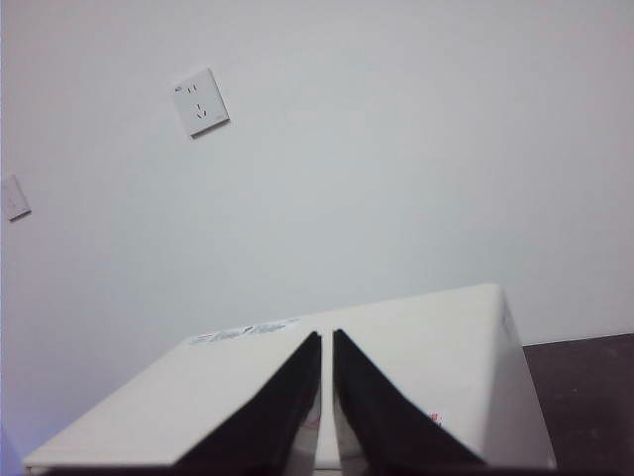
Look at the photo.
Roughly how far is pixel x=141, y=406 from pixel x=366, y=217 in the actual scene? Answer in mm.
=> 416
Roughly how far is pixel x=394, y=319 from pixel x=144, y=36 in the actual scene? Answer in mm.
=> 640
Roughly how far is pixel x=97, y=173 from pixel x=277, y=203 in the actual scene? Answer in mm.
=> 360
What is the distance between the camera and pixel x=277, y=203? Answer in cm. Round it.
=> 73
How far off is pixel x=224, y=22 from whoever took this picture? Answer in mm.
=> 682
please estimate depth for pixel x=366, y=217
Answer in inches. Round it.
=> 27
